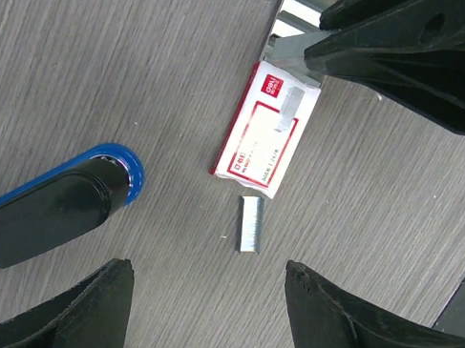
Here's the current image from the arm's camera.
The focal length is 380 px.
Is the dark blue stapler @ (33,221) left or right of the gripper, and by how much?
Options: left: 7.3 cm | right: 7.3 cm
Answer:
left: 7.3 cm
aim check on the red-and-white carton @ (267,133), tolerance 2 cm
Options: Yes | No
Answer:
No
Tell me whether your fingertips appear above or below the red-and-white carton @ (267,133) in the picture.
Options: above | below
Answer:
below
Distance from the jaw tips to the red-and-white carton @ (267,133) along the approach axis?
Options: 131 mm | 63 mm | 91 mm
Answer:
91 mm
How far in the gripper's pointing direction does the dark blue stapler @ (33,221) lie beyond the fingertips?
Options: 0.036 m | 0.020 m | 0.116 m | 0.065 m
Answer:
0.020 m
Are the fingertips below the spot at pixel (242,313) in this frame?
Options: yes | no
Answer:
no
